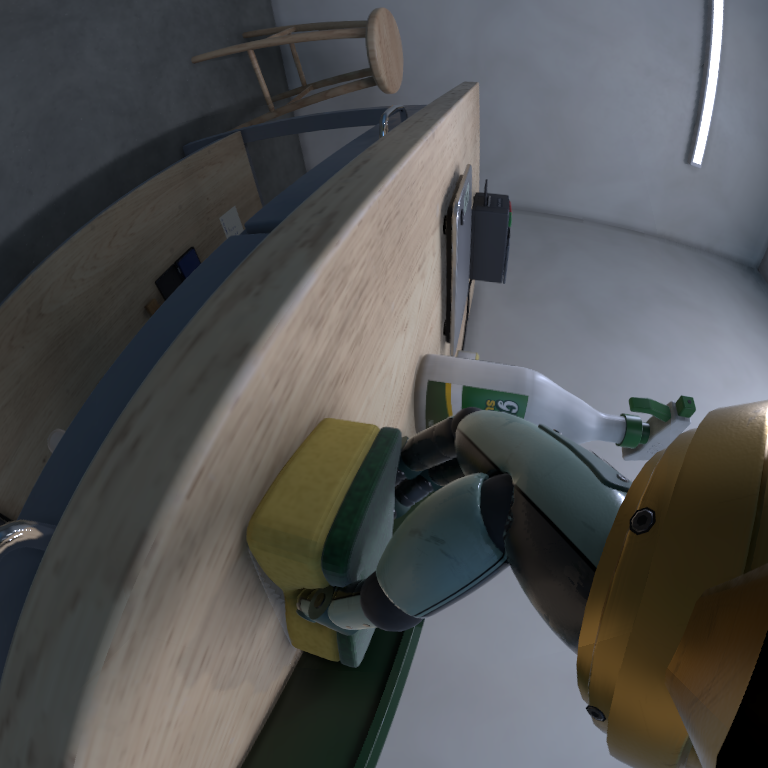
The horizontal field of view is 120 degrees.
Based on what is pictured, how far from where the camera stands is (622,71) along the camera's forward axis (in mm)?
815

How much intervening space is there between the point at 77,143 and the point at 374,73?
2.681ft

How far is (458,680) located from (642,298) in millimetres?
1222

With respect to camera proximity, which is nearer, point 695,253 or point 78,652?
point 78,652

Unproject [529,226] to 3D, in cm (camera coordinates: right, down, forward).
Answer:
(60.7, -65.7, 135.0)

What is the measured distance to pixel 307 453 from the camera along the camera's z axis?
0.387ft

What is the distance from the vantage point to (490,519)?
71 mm

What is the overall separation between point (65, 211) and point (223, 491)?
976 millimetres

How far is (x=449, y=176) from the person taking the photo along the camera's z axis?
358 millimetres

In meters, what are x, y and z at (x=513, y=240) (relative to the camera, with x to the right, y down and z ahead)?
(0.499, -0.553, 1.280)

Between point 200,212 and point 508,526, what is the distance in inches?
37.62

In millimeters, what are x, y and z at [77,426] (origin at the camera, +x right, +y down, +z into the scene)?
(-178, 25, 159)

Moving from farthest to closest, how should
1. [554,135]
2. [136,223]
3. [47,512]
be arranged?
[554,135] → [136,223] → [47,512]

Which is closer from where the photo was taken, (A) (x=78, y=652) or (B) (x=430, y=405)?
(A) (x=78, y=652)

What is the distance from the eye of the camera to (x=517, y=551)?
0.200 feet

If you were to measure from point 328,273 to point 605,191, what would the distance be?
1.690m

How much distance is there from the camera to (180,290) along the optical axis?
23.1 cm

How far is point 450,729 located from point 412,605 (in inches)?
24.58

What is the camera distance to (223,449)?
84mm

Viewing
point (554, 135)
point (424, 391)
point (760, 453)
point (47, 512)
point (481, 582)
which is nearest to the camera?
point (760, 453)

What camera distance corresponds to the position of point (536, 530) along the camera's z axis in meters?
0.059

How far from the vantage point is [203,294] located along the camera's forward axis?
0.222 m

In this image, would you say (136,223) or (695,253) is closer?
(136,223)
